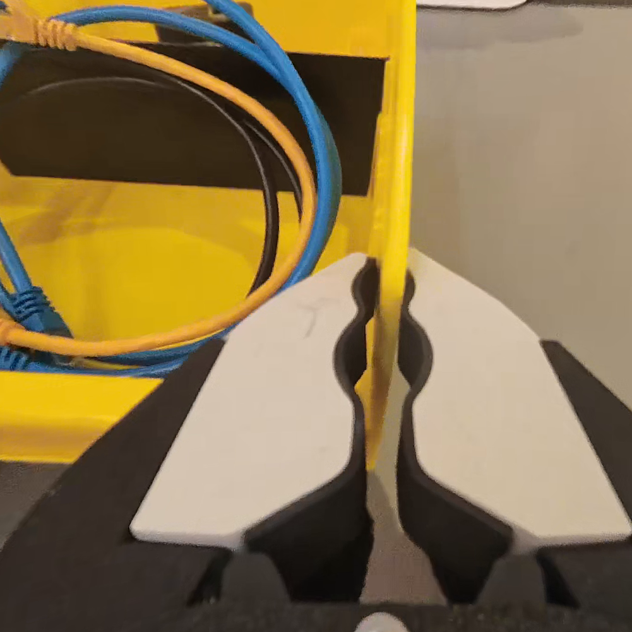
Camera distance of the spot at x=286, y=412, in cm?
The spot at x=286, y=412 sits about 8.2 centimeters away.

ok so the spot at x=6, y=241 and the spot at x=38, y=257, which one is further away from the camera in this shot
The spot at x=38, y=257 sits farther back.

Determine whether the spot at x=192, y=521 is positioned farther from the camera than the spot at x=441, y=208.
No.

